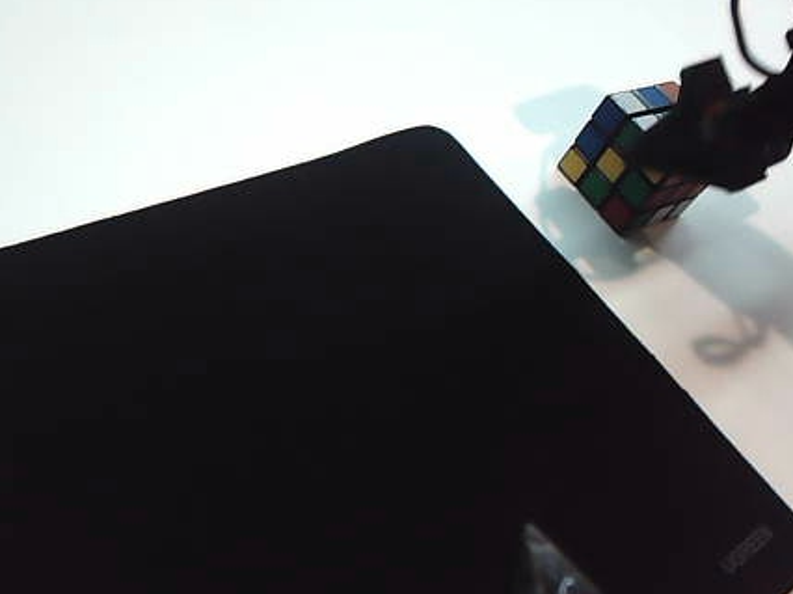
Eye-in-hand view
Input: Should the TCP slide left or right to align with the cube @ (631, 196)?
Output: I'd say right.
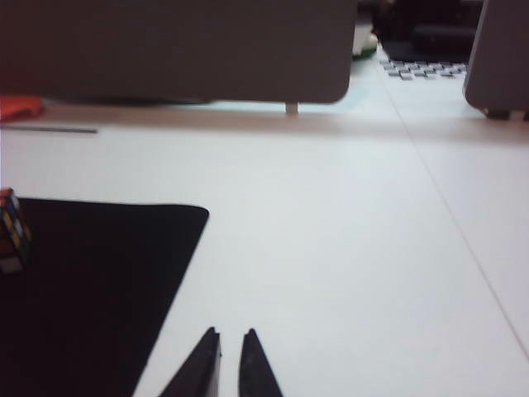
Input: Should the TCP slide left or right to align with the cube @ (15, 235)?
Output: I'd say left.
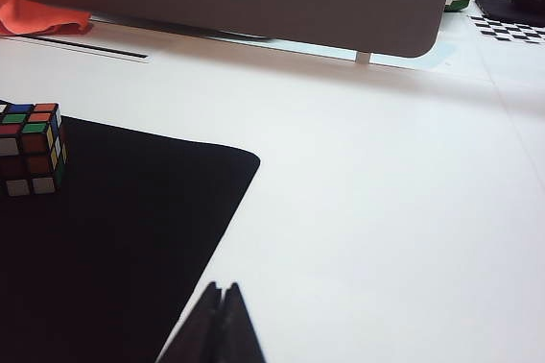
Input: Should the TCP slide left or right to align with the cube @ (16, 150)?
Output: I'd say left.
